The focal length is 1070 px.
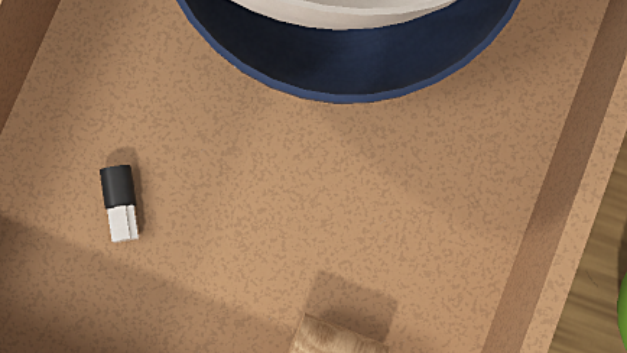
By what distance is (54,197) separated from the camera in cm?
48.7

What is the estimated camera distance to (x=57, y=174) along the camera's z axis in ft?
1.60

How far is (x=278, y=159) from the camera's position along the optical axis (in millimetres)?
495

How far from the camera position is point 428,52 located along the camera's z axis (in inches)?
18.92

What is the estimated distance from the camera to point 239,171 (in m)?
0.49

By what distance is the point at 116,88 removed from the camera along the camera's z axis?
496mm
